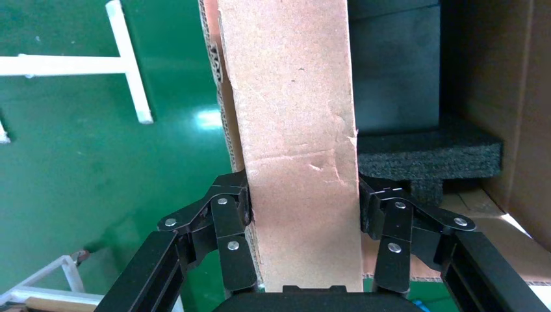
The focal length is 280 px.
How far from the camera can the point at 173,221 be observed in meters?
0.114

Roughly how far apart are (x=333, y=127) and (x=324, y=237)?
56mm

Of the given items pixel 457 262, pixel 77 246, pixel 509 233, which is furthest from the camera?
pixel 77 246

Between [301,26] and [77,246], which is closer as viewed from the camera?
[301,26]

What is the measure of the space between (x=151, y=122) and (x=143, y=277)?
1329mm

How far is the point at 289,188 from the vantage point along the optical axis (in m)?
0.140

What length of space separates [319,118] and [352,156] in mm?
24

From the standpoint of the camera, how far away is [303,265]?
0.147 metres

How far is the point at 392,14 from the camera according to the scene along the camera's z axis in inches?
15.12

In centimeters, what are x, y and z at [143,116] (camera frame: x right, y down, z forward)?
(-60.6, -19.5, 128.3)

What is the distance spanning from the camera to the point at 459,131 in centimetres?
39.7

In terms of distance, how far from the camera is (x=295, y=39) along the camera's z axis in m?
0.125

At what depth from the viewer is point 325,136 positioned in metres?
0.133

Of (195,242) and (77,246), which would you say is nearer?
(195,242)

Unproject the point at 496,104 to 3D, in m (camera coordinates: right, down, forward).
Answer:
(0.277, -0.069, 0.352)

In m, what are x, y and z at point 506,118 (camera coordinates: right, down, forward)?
(0.275, -0.049, 0.334)

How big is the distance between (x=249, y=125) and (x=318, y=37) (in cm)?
5.0

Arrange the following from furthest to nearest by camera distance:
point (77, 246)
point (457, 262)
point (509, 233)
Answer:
1. point (77, 246)
2. point (509, 233)
3. point (457, 262)

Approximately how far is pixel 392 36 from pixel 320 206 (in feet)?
1.144

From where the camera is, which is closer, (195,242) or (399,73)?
(195,242)

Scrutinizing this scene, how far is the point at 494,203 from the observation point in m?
0.375

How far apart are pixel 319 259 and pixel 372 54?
352 millimetres

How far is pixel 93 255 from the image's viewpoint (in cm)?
185.2
